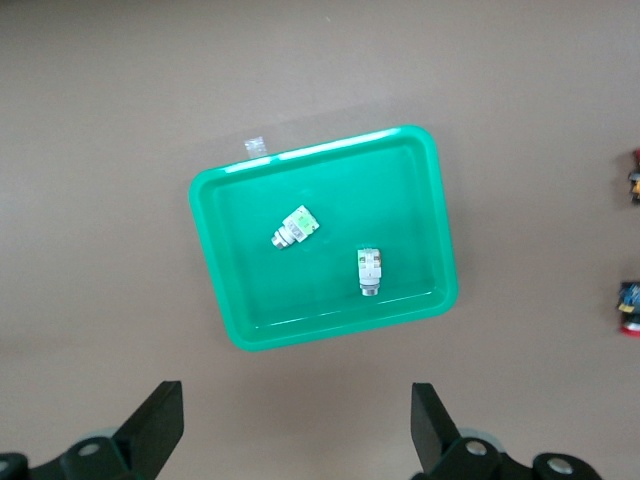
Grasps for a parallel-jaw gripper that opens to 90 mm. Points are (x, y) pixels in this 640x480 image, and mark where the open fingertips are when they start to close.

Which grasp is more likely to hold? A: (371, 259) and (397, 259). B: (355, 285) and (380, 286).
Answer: B

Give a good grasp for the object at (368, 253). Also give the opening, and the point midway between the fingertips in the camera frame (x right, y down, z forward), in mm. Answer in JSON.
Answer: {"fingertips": [[351, 270], [386, 268]], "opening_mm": 50, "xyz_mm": [64, 36, 550]}

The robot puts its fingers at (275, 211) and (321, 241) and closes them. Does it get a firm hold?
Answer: Yes

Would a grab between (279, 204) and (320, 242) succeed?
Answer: Yes

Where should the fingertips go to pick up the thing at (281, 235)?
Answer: [[280, 213], [308, 243]]

